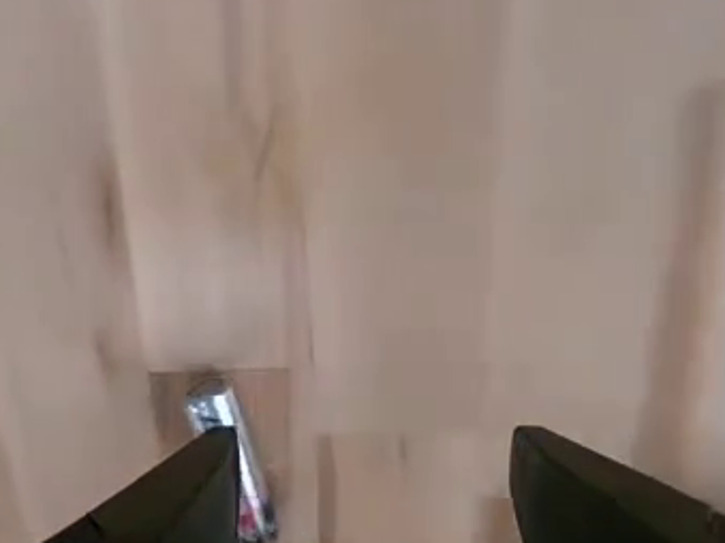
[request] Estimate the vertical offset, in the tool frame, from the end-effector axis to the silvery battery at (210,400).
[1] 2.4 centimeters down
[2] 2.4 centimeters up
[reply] 1
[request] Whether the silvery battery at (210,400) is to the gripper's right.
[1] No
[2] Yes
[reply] 1
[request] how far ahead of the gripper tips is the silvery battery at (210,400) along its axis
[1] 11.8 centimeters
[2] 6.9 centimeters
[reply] 2
